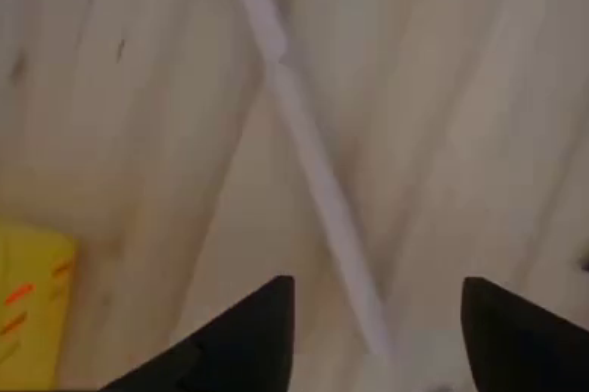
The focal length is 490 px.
Q1. Gust hitting the yellow bin at column 6, row 291 on its centre-facing side: would it move right or left in the photo?
A1. Left.

Q2. If the hand sits mid-frame, which side of it, left or right, has more room to spare because of the yellow bin at column 6, row 291?
A2. Right.

